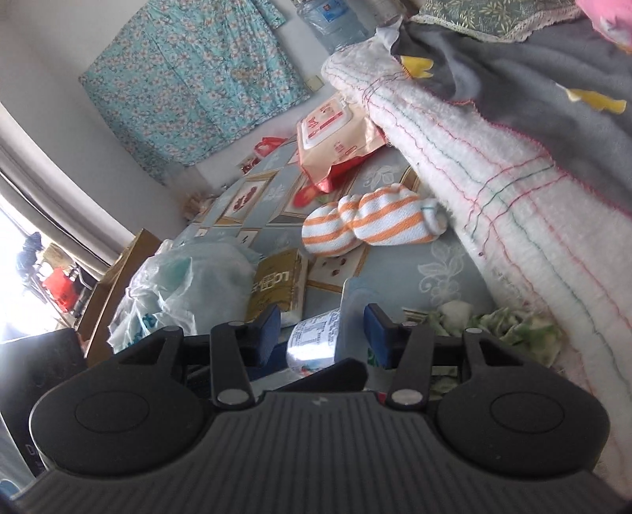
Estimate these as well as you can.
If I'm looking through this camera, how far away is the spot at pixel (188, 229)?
Close to 70 centimetres.
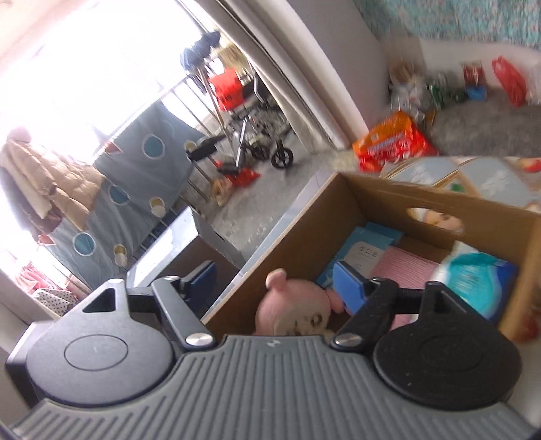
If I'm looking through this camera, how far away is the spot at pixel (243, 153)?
Close to 160 centimetres.
